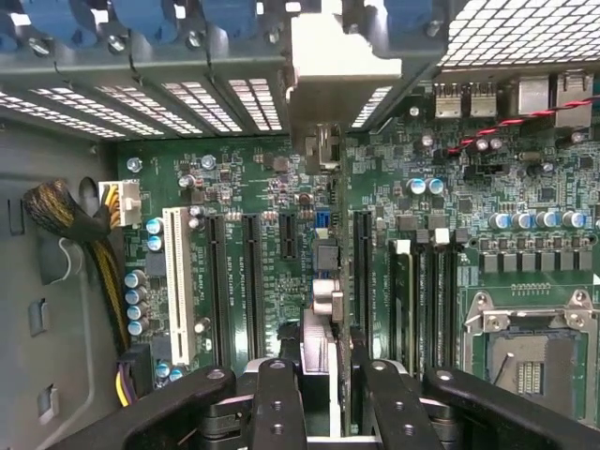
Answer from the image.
The range from the camera to the gpu @ (319, 342) is 5 inches.
The range from the camera to the processor socket @ (530, 356) is 8 inches.
The range from the camera to the spot at (399, 159) is 8 inches.
